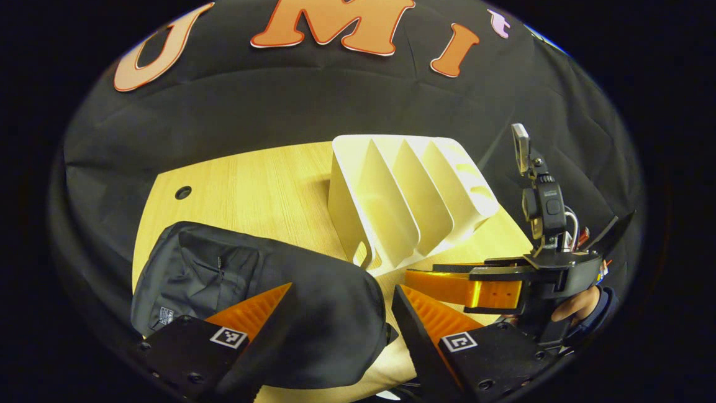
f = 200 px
### Tell me if pixel (510, 168) is beyond 0.42 metres from the camera.
Yes

### Tell me if pixel (407, 108) is beyond 1.4 metres from the camera.
No

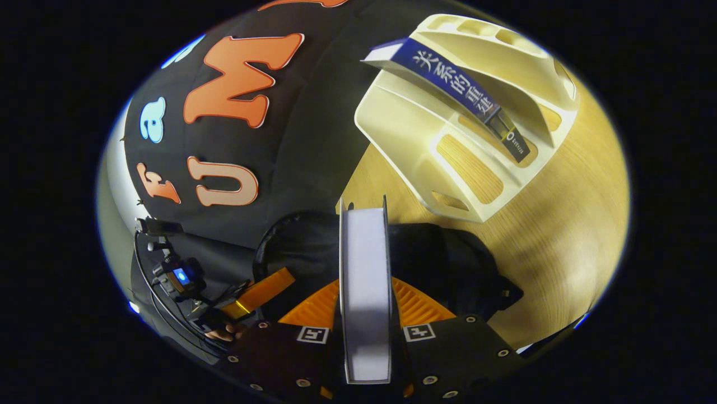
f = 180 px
### Tell me if the cream bookshelf at (476, 163) is beyond 0.1 metres from the camera.
Yes

### Tell me if the white-edged book at (365, 292) is beyond 0.06 metres from the camera.
Yes

